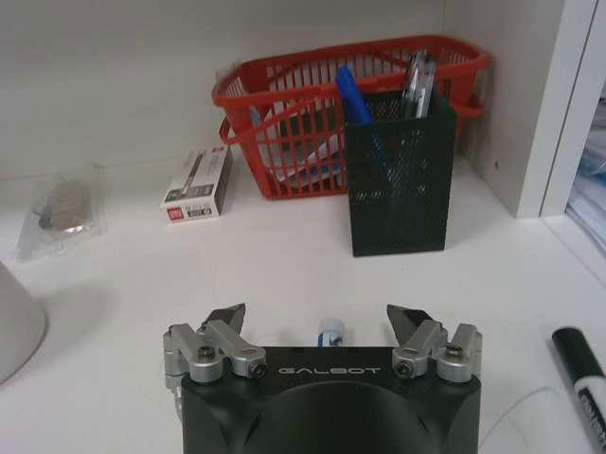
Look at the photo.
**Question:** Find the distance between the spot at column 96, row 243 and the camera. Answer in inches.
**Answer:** About 14.8 inches.

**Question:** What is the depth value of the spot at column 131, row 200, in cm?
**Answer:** About 44.9 centimetres.

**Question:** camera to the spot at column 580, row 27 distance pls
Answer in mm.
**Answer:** About 226 millimetres.

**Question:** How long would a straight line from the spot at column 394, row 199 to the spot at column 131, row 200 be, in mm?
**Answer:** About 329 millimetres.

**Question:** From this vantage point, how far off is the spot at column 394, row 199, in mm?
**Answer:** About 264 millimetres.

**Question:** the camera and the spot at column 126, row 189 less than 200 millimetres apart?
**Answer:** No.

